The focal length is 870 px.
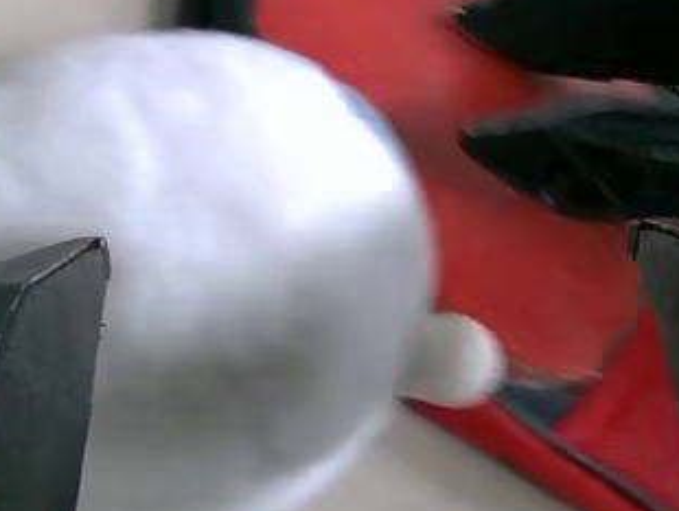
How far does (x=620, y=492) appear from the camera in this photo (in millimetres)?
198

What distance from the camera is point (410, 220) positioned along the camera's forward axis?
13.0cm

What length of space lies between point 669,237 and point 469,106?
5.17 inches

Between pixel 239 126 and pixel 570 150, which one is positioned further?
pixel 570 150

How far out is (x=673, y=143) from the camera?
180 millimetres

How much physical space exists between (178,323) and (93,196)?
20 millimetres

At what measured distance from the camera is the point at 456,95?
0.756 ft

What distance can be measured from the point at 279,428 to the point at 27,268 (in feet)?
0.149

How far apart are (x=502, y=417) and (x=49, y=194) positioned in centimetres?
11.6

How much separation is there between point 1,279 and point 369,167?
0.202 feet

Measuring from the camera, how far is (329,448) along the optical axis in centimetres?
12.1

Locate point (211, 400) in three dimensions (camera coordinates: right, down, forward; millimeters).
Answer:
(-17, 19, 114)

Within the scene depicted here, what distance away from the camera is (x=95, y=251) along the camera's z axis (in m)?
0.098

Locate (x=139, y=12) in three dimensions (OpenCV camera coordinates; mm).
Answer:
(-45, -54, 186)

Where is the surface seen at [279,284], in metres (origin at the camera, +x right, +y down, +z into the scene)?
(-0.008, 0.004, 0.117)

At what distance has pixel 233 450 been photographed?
0.381ft

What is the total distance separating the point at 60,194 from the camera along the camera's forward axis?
0.352ft

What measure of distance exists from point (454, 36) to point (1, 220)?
0.165 meters

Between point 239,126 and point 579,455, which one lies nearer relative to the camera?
point 239,126

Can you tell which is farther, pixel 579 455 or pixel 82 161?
pixel 579 455

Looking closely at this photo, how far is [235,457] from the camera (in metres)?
0.116
